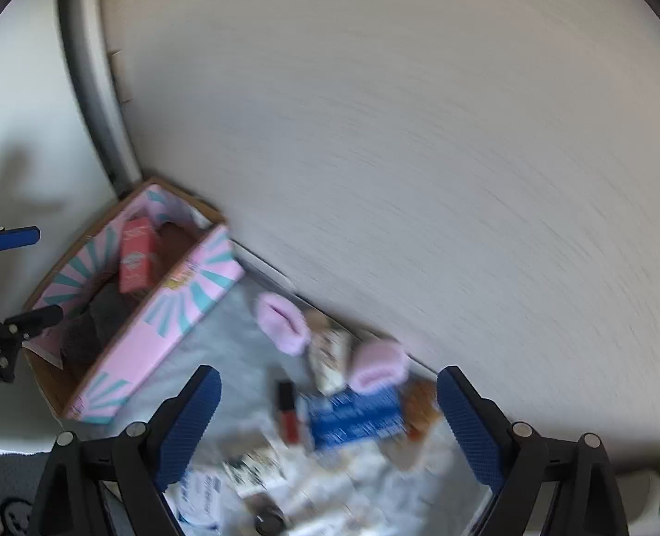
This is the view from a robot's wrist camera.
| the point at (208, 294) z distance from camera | 14 inches. |
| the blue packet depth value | 12 inches. |
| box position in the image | (150, 341) |
